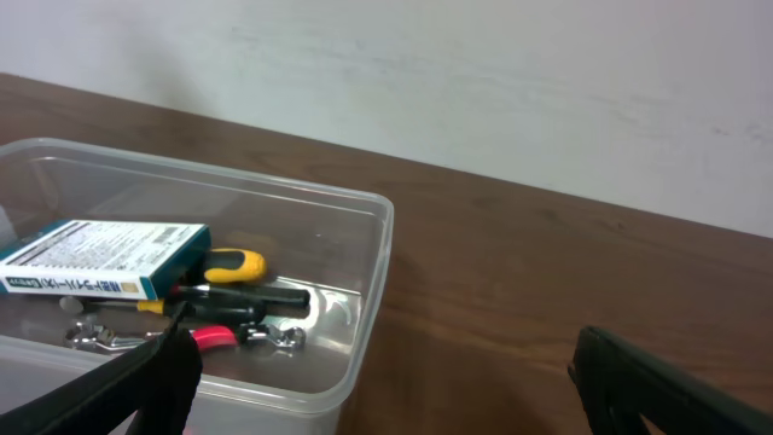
Counting only the direction the gripper points, the screwdriver at pixel (232, 265) is ahead of the jaw tips by 205mm.
Measured from the camera, the container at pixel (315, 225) is 328mm away.
The left-right offset of the container with respect to the end effector is 58mm to the left.
Horizontally, the screwdriver at pixel (232, 265) is offset from the gripper to the left.
